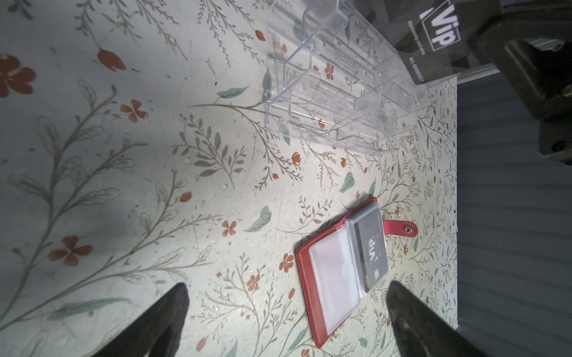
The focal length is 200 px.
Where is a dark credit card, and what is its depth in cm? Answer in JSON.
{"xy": [368, 228], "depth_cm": 24.5}
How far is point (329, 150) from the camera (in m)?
0.229
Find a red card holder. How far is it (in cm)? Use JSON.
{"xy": [394, 227], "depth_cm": 29.0}
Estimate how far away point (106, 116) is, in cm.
10.9
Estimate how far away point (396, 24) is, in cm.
12.9
